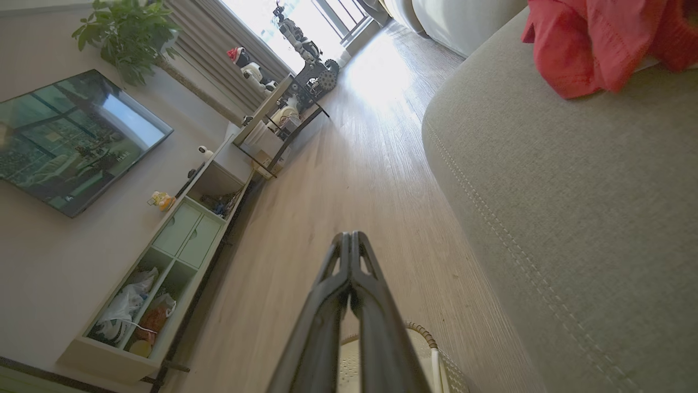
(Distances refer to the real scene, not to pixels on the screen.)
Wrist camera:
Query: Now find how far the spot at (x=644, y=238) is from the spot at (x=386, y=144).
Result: Roughly 114 cm in a straight line.
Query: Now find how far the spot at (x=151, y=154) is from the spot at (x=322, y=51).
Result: Roughly 229 cm in a straight line.
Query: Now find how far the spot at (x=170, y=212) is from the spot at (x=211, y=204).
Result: Roughly 60 cm in a straight line.
